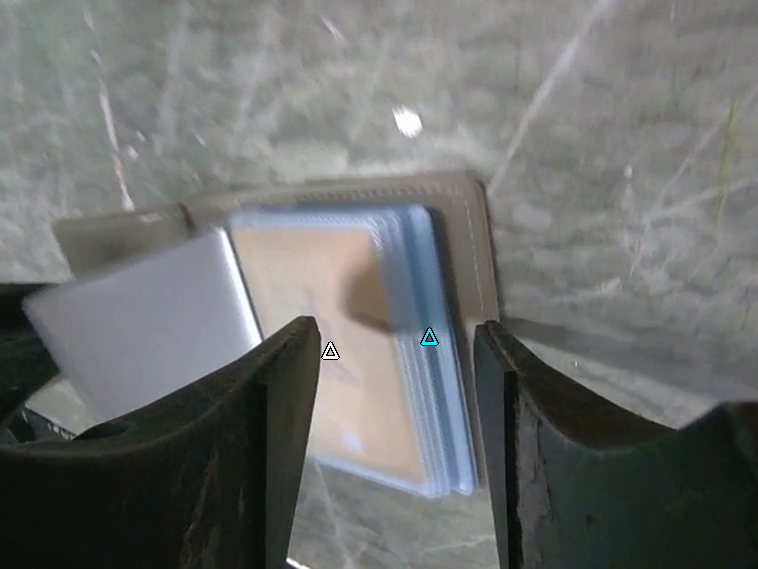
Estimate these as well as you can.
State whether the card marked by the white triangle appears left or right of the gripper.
Left

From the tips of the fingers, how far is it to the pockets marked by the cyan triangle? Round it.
0.01 m

